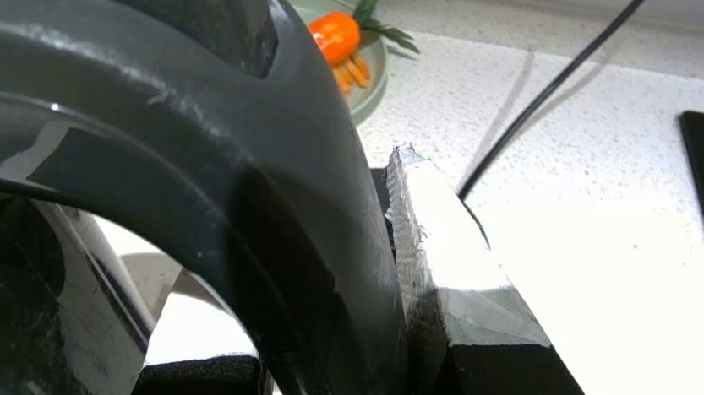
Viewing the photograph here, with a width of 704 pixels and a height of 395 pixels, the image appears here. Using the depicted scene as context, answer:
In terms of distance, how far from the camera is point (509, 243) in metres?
0.43

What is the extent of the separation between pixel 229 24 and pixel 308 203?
0.02 m

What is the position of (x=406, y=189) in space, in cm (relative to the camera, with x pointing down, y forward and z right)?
(-0.1, 10.6, 1.0)

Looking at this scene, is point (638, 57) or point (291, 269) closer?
point (291, 269)

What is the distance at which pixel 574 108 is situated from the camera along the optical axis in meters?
0.53

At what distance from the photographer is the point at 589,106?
528mm

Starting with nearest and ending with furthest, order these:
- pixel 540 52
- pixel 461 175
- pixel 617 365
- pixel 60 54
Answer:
1. pixel 60 54
2. pixel 617 365
3. pixel 461 175
4. pixel 540 52

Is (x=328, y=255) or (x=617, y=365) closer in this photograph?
(x=328, y=255)

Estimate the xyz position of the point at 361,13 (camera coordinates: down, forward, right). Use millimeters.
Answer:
(-169, 508, 6)

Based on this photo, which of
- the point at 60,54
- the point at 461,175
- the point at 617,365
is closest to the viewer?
the point at 60,54

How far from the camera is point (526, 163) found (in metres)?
0.48

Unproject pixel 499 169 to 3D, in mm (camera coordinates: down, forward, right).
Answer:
(-23, 474, 120)

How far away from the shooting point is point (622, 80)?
1.817 ft

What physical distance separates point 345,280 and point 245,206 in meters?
0.02

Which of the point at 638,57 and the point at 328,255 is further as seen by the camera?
the point at 638,57

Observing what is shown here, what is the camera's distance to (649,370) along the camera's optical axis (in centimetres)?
38.4

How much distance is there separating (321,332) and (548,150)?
456 mm

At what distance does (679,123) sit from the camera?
0.53m

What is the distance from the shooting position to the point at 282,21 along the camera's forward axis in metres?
0.07

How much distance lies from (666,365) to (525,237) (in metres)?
0.12

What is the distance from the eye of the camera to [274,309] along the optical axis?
69 mm
